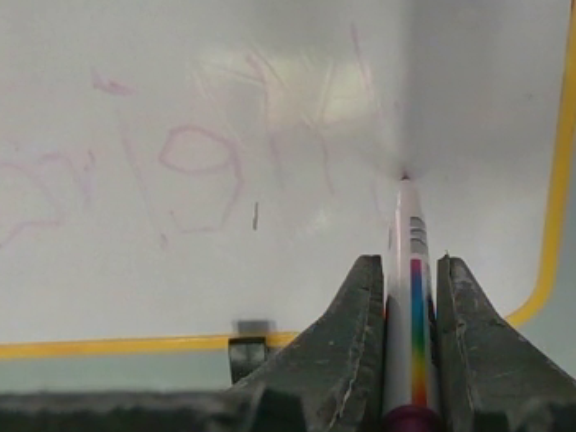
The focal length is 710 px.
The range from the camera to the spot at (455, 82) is 210 millimeters.
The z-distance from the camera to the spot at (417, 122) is 218 millimeters.
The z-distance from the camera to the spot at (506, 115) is 214 millimeters.
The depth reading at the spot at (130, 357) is 296 millimeters.
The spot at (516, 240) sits 239 millimeters from the camera.
